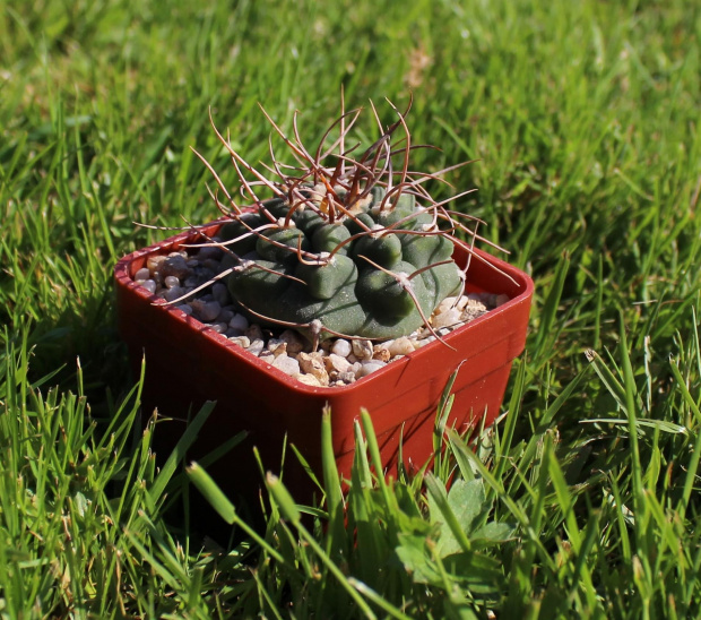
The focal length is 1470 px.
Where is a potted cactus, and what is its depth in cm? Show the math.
Position in the image: (329, 298)
Endpoints: (122, 321), (529, 287)
Size in the image = sqrt((529 - 122)^2 + (321 - 287)^2) = 408 px
Physical size: about 8.8 cm
Depth = focal length * physical size / size in the image = 1470 * 8.8 / 408 = 31.7 cm
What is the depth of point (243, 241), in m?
0.325
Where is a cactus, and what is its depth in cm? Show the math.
Position in the image: (340, 239)
Endpoints: (225, 225), (469, 250)
Size in the image = sqrt((469 - 225)^2 + (250 - 225)^2) = 245 px
Physical size: about 5.3 cm
Depth = focal length * physical size / size in the image = 1470 * 5.3 / 245 = 31.8 cm
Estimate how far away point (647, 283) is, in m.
0.396
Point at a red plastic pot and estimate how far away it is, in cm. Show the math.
Position in the image: (299, 404)
Endpoints: (136, 370), (505, 377)
Size in the image = sqrt((505 - 136)^2 + (377 - 370)^2) = 369 px
Physical size: about 7.9 cm
Depth = focal length * physical size / size in the image = 1470 * 7.9 / 369 = 31.5 cm
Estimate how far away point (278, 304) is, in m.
0.313
